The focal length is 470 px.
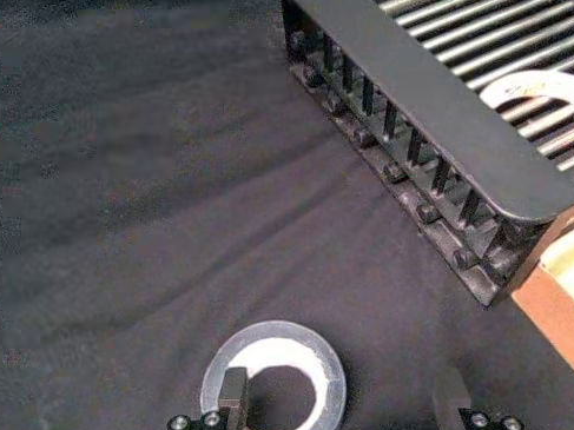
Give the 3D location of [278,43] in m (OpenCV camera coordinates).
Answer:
(-0.005, -0.129, 0.357)

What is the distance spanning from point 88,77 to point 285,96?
0.149 meters

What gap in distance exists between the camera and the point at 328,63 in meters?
0.300

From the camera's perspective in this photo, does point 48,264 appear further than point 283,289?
Yes

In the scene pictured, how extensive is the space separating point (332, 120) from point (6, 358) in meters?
0.223

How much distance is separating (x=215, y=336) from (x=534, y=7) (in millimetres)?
324

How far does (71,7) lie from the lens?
41.5 centimetres

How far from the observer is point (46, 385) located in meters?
0.224

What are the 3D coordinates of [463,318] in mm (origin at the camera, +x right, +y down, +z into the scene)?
(86, 50, 216)

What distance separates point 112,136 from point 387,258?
0.199m

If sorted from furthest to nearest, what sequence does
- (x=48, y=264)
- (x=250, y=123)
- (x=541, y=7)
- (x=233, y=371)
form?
(x=541, y=7) > (x=250, y=123) > (x=48, y=264) > (x=233, y=371)

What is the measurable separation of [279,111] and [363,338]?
16.5 centimetres

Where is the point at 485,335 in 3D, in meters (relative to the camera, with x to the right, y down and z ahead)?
(0.094, 0.057, 0.210)

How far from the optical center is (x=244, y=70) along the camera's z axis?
0.343m

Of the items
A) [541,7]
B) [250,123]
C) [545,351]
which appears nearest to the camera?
[545,351]

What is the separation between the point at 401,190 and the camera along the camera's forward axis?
0.847 feet

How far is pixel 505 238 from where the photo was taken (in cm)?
19.1

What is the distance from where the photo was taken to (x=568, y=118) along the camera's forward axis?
0.892 feet

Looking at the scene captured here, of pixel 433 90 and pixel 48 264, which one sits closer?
pixel 433 90

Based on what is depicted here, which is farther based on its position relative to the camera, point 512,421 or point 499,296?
point 499,296

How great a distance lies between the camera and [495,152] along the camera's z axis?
0.163 m

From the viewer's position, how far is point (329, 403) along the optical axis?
179 mm

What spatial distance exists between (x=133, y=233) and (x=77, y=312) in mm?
52
